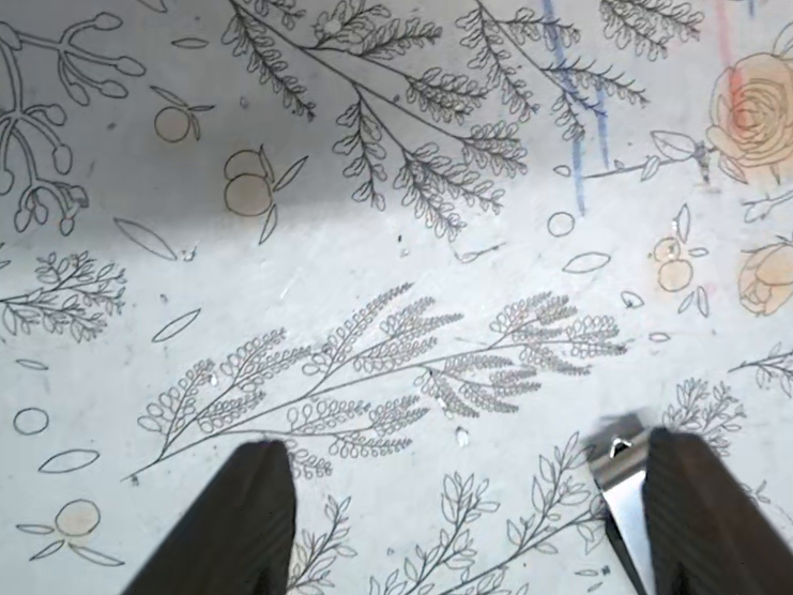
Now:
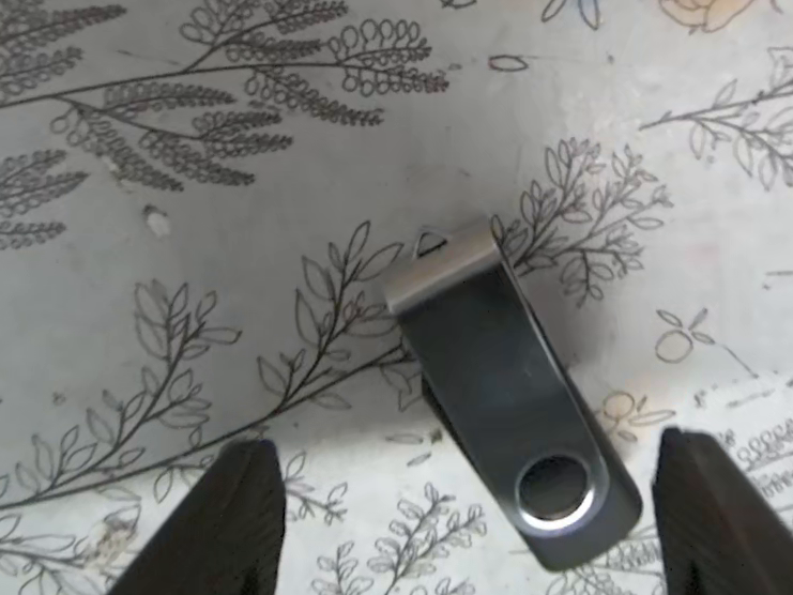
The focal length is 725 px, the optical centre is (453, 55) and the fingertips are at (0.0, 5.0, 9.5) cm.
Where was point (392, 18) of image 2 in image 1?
[600, 315]
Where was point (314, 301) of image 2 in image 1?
[543, 483]
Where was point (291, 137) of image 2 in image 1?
[541, 383]
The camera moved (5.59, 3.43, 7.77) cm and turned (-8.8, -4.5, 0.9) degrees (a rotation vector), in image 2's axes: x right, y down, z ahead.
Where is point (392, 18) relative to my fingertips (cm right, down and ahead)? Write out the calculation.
In image 1: (600, 315)
Lens distortion: small
Corrected for the turn = (600, 315) rotated by (8.8, 4.5, -0.9) degrees = (656, 196)
Shift in x = 656 − 392 = 264 px
Pixels from centre = 656 − 453 = 203 px
Depth = (focal length × move right − pixels from centre × move ahead) / shift = (725 × 5.59 − 203 × 7.77) / 264 = (4052.75 − 1577.31) / 264 = 2475.44 / 264 = 9.4 cm
Right of the camera = (x − centre x) × depth / focal length = (392 − 453) × 9.4 / 725 = -0.8 cm
Down from the camera = (y − centre y) × depth / focal length = (18 − 55) × 9.4 / 725 = -0.5 cm
From the fingertips = (right, down, depth) − fingertips = (-0.8, -0.5, 9.4) − (0.0, 5.0, 9.5) = (-0.8, -5.5, -0.1) cm
Would closing now pinch that exact spot? no
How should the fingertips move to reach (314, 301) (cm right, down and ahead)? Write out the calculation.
In image 1: (543, 483)
Lens distortion: small
Corrected for the turn = (543, 483) rotated by (8.8, 4.5, -0.9) degrees = (598, 347)
Shift in x = 598 − 314 = 284 px
Pixels from centre = 598 − 453 = 145 px
Depth = (focal length × move right − pixels from centre × move ahead) / shift = (725 × 5.59 − 145 × 7.77) / 284 = (4052.75 − 1126.65) / 284 = 2926.1 / 284 = 10.3 cm
Right of the camera ≈ -2.0 cm
Down from the camera ≈ 3.3 cm
From the fingertips = (right, down, depth) − fingertips = (-2.0, 3.3, 10.3) − (0.0, 5.0, 9.5) = (-2.0, -1.7, 0.8) cm
Would closing now pinch that exact spot? maybe
